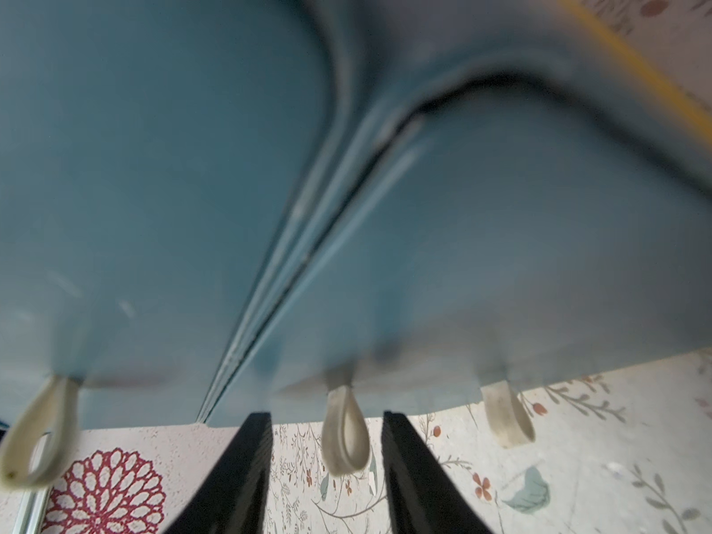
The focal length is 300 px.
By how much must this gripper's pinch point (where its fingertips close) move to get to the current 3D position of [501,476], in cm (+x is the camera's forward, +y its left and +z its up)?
(7.7, -8.7, -5.7)

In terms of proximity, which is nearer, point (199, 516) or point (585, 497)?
point (199, 516)

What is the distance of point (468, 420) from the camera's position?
0.20 m

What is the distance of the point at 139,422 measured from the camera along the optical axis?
12.0 cm

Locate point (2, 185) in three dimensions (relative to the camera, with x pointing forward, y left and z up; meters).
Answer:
(0.028, 0.038, 0.008)

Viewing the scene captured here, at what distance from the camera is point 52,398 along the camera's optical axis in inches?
2.43

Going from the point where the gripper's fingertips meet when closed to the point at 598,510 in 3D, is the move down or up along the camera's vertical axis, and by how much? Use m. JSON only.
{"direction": "down", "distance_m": 0.045}

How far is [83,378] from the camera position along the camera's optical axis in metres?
0.07

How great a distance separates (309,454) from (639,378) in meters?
0.37

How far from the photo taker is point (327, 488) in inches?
13.41

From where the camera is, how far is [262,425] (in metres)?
0.09

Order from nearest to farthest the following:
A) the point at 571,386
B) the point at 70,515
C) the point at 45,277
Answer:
1. the point at 45,277
2. the point at 571,386
3. the point at 70,515

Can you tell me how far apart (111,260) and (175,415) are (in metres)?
0.10

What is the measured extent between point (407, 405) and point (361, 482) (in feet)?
0.61

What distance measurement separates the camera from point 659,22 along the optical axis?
0.458 feet

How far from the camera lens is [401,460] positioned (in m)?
0.08

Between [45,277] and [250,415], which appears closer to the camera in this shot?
[45,277]

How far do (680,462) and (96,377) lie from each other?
188 millimetres

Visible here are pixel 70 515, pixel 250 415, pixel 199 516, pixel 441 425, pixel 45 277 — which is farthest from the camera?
pixel 70 515

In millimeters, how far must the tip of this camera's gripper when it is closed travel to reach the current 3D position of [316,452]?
334

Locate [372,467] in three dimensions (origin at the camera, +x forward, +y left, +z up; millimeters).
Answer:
(272, -13, -167)

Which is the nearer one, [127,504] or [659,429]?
[659,429]

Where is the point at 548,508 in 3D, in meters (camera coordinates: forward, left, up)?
(0.151, -0.089, -0.105)

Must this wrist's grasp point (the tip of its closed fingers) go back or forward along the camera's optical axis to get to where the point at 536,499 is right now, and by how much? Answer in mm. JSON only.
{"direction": "forward", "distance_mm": 61}

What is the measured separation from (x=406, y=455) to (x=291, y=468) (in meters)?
0.45

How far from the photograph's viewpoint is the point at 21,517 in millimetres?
431
